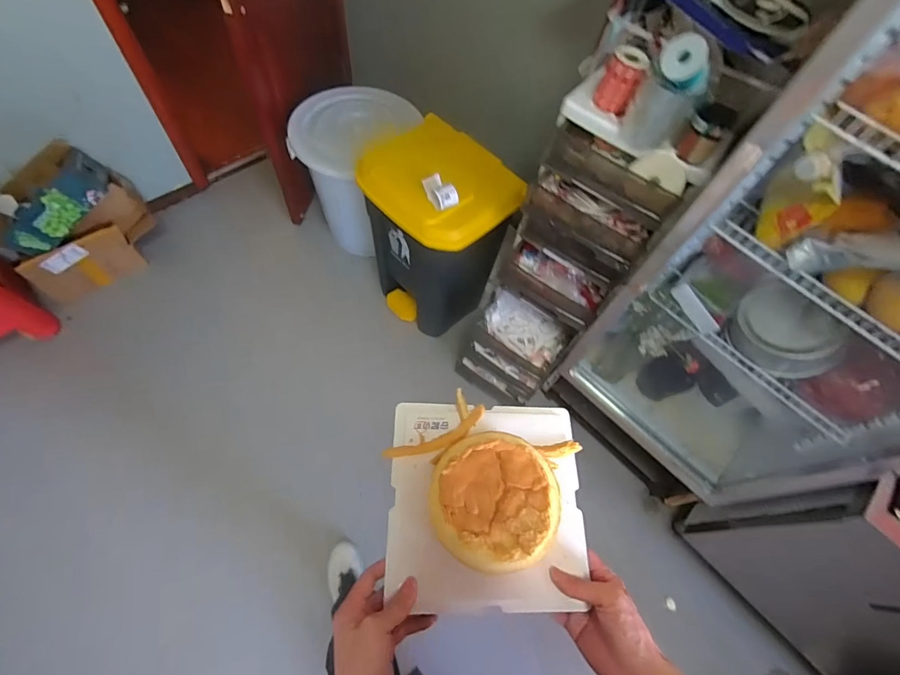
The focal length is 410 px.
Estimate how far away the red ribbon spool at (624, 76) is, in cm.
80.9
